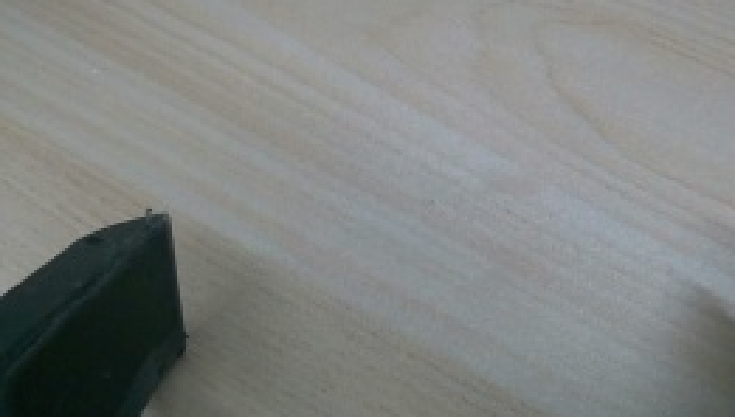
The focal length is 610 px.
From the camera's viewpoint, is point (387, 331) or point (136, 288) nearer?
point (136, 288)

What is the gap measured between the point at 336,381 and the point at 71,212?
0.187 ft

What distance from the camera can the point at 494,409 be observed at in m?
0.092

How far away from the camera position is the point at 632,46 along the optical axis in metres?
0.122

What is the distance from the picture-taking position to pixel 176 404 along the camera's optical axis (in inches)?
3.79

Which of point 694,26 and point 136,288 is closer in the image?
point 136,288

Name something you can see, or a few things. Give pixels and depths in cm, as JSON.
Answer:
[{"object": "table", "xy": [522, 69], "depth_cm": 12.1}]

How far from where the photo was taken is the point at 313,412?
94 millimetres

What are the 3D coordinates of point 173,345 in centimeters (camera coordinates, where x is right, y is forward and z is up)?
(-2.8, 9.1, -2.0)

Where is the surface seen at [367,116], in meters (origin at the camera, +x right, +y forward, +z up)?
(0.000, 0.118, 0.018)

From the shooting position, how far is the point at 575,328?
0.318ft

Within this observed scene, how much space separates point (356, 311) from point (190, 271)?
2.9 centimetres

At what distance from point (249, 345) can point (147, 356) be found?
2.3 centimetres

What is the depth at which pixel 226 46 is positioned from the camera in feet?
0.421

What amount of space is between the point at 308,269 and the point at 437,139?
0.034 meters

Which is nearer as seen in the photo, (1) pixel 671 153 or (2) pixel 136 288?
(2) pixel 136 288

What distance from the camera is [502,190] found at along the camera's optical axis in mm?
109

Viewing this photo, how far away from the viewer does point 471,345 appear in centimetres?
9.7
